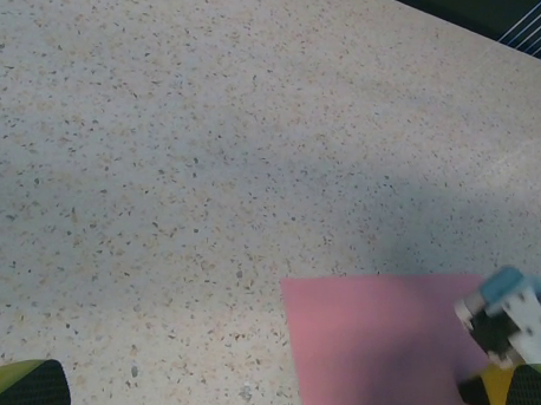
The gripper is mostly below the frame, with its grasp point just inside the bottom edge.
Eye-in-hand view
In the gripper's forward direction, the gap from the tips to the pink paper at column 383, row 350 measures 17.5 cm.
Measured sideways from the fingers, the position of the pink paper at column 383, row 350 is 6.7 cm right.
